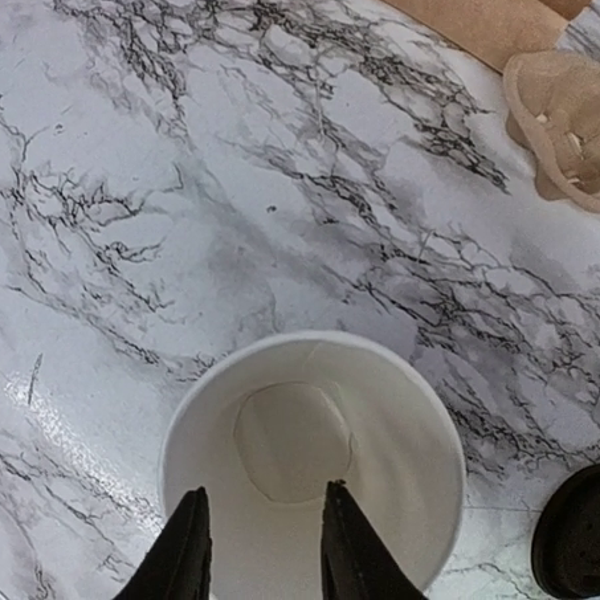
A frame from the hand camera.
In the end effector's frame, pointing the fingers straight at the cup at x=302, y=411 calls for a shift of 0.8 in right and 2.6 in down.
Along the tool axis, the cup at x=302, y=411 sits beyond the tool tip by 4.2 in.
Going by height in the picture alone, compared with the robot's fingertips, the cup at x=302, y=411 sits higher.
